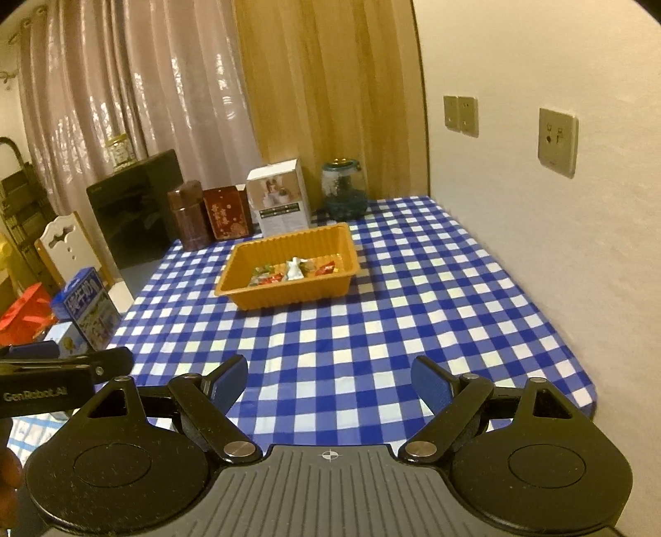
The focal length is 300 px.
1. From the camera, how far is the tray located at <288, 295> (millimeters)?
577 millimeters
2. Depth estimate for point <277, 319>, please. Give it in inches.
22.3 inches
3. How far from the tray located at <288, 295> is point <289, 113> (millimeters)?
556 millimeters
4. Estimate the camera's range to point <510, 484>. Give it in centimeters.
4.1 centimeters
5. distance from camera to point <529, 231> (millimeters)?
467 millimeters
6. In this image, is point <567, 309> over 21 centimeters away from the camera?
yes
